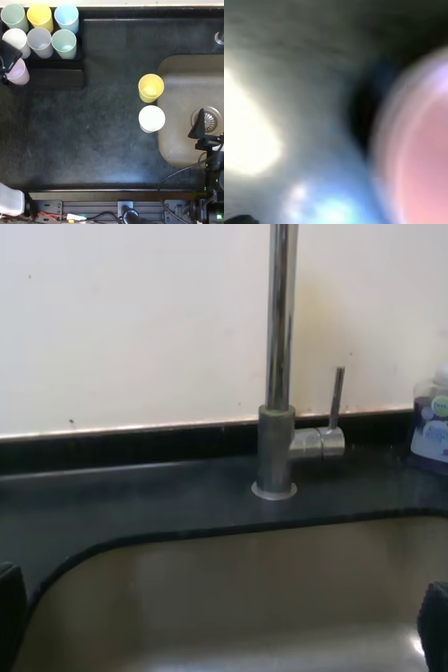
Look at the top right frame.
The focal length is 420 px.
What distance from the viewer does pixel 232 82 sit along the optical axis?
21.9 cm

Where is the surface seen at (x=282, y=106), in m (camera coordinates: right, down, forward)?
(-0.024, -0.002, 0.220)

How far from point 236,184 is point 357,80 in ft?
0.26

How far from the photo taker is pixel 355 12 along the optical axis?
21.0 cm

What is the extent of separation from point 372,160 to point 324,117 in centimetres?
3.3

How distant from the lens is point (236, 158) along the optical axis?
0.23 meters

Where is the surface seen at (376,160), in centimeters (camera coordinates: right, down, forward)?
(2.2, 2.5, 22.1)

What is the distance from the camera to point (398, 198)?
143 mm

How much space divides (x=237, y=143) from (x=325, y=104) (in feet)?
0.15

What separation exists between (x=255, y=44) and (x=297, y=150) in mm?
55

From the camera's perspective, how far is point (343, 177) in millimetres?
224

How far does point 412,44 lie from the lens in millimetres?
211

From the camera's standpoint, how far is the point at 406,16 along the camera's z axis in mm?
209

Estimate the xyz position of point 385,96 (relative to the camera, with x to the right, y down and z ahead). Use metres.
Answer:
(0.026, -0.008, 0.215)

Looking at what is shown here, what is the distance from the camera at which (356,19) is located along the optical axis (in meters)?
0.21

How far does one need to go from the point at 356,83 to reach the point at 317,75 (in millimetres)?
19

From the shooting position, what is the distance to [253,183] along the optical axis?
0.742ft
